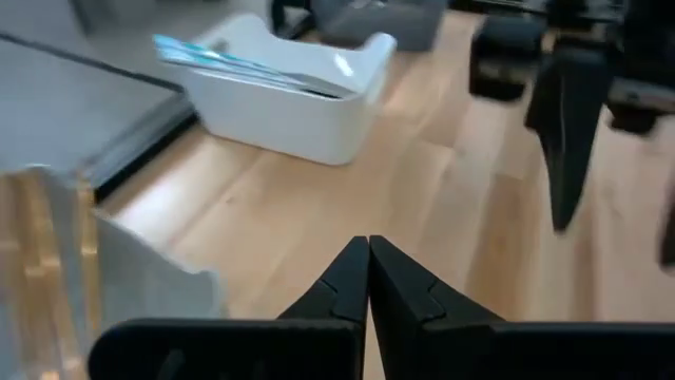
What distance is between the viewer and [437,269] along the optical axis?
0.26m

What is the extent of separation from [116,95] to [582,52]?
7.996 ft

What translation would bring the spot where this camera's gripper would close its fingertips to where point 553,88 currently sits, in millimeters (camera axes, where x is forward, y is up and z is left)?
(55, 70, -93)

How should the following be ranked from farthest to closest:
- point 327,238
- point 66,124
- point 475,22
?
point 66,124, point 475,22, point 327,238

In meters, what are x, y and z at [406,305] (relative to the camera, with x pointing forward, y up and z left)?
(0.065, -0.021, -0.013)

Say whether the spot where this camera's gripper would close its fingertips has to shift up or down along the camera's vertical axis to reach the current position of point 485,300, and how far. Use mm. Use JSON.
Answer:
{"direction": "down", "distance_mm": 57}

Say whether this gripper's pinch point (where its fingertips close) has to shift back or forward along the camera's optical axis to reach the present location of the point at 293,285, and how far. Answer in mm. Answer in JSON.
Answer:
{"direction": "forward", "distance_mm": 145}

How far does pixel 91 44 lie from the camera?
8.261ft

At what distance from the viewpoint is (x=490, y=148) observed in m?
0.35

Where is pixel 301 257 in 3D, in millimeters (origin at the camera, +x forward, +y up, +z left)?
(271, -50, 31)

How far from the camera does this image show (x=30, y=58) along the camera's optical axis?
93.29 inches

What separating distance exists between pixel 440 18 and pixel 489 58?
33.1 centimetres

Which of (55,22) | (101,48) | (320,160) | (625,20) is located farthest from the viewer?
(55,22)

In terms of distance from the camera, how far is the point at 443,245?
0.28 meters

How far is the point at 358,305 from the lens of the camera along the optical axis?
63mm

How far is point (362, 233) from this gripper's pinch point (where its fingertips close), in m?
0.18

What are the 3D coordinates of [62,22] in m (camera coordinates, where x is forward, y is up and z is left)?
(2.711, 1.373, 2.221)

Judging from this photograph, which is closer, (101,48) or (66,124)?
(66,124)

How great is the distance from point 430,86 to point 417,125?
8.6 centimetres

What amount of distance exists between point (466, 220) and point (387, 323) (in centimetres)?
23.3

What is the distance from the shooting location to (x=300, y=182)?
0.33m

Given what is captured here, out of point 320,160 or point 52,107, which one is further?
point 52,107

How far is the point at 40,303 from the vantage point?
200mm

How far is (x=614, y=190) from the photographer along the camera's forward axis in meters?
0.31

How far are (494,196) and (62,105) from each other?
248.4 cm

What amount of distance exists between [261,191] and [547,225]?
25.3cm

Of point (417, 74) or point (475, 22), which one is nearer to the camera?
point (417, 74)
